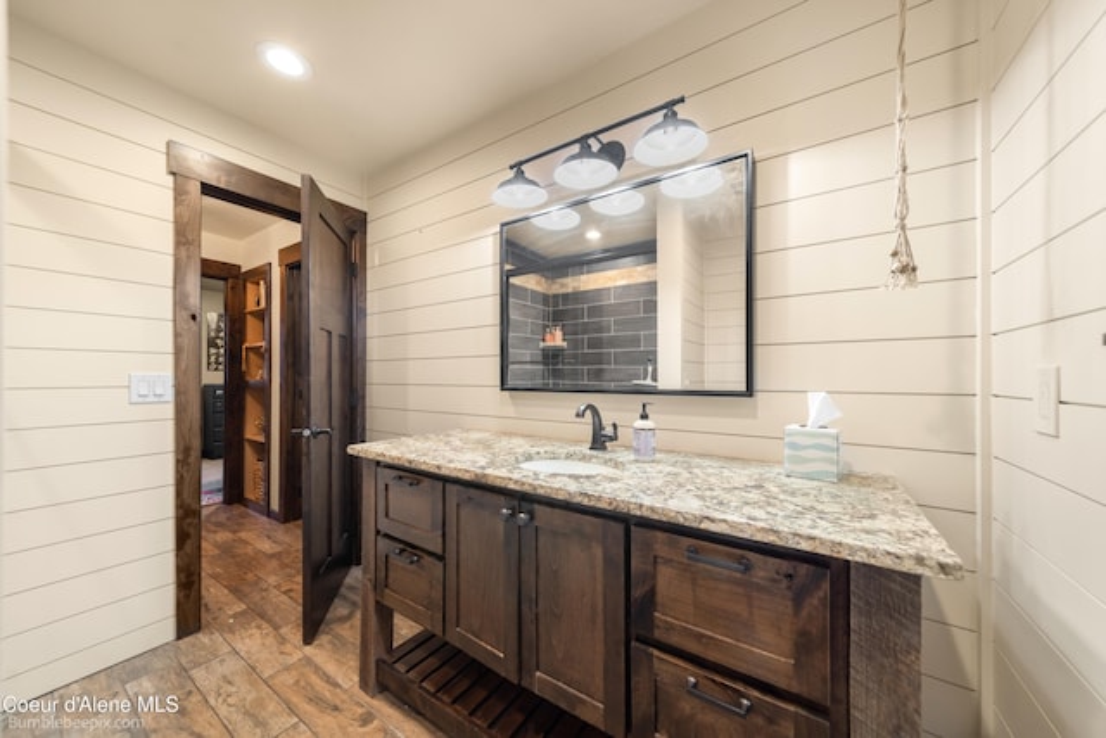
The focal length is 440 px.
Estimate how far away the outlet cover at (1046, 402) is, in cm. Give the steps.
Edge pixels: (1046, 366), (1046, 436)
Actual size ≈ 14.5 cm
Size in the image = 436 − 366 = 70 px
Distance from the camera = focal length × actual size ÷ size in the image = 440 × 14.5 ÷ 70 = 91.1 cm
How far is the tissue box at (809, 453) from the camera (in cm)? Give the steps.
Edge pixels: (783, 453), (841, 453)
Actual size ≈ 16.0 cm
Size in the image = 841 − 783 = 58 px
Distance from the camera = focal length × actual size ÷ size in the image = 440 × 16.0 ÷ 58 = 121.4 cm
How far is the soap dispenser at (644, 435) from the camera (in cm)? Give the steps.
Edge pixels: (644, 402), (644, 460)
Actual size ≈ 20.1 cm
Size in the image = 460 − 402 = 58 px
Distance from the camera = focal length × actual size ÷ size in the image = 440 × 20.1 ÷ 58 = 152.5 cm
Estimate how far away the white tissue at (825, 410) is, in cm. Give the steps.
Edge pixels: (822, 391), (822, 428)
Actual size ≈ 10.3 cm
Size in the image = 428 − 391 = 37 px
Distance from the camera = focal length × actual size ÷ size in the image = 440 × 10.3 ÷ 37 = 122.5 cm
